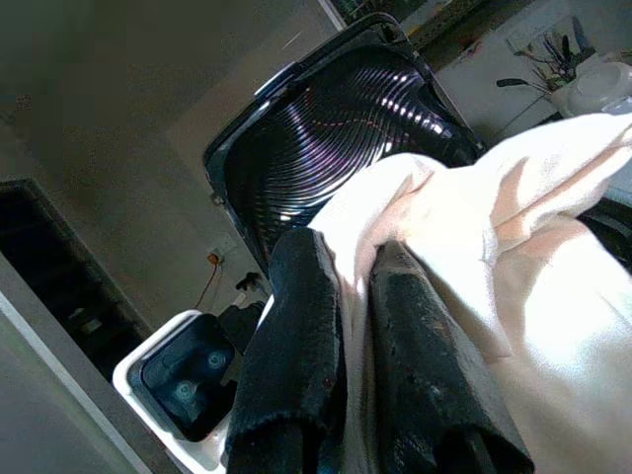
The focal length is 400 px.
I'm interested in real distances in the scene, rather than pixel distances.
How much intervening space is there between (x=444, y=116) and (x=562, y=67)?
0.884 m

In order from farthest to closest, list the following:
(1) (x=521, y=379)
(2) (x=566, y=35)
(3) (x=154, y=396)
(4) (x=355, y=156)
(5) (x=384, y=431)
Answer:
(2) (x=566, y=35)
(4) (x=355, y=156)
(3) (x=154, y=396)
(1) (x=521, y=379)
(5) (x=384, y=431)

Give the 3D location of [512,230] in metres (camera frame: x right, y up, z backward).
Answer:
(0.049, 0.000, -0.097)

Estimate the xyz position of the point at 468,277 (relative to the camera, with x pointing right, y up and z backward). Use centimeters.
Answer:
(3.3, -1.0, -8.4)

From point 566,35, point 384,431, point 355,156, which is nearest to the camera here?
point 384,431

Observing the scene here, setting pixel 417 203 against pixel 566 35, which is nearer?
pixel 417 203

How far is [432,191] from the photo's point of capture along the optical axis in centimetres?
9.4

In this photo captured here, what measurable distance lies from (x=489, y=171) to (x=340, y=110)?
2.235ft

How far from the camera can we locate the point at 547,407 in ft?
0.260

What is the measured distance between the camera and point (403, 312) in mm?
67

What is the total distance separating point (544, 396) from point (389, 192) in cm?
5.3

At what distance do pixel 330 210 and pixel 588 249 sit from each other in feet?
0.219

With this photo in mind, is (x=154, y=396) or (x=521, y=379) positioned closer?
(x=521, y=379)

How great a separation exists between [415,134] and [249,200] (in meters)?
0.358

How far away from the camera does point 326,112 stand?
2.450 feet

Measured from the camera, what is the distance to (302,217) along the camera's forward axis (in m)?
0.804

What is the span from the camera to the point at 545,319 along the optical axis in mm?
92

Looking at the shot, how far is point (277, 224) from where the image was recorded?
0.827 metres

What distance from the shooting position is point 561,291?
97mm

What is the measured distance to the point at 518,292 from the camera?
9.7 centimetres

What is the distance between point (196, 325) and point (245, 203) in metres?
0.673

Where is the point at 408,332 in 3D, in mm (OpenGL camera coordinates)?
(15, -16, -63)

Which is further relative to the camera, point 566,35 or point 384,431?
point 566,35
